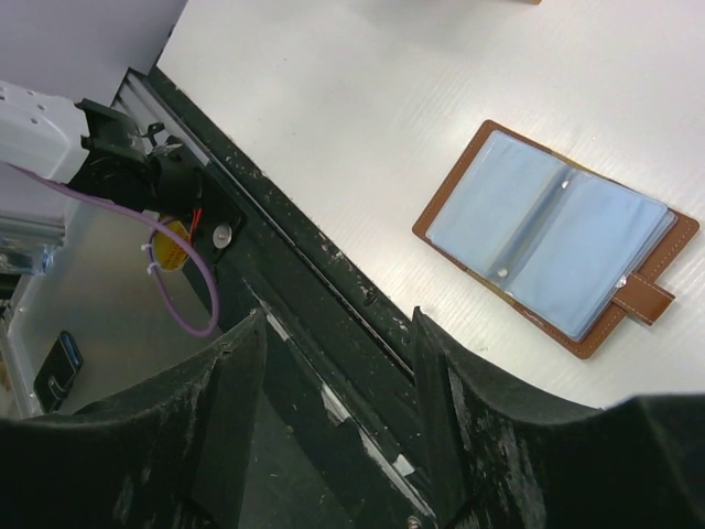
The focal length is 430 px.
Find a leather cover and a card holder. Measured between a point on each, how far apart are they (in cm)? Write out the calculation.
Leather cover: at (642, 300), depth ≈ 24.9 cm
Card holder: at (568, 245), depth ≈ 27.7 cm
Offset across the image ≈ 4.5 cm
Depth offset = 27.7 - 24.9 = 2.8 cm
Straight-line distance = sqrt(offset across the image^2 + depth offset^2) = sqrt(4.5^2 + 2.8^2) = 5.3 cm
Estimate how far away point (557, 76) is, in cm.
30.7
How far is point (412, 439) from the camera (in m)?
0.338
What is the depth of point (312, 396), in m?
0.393
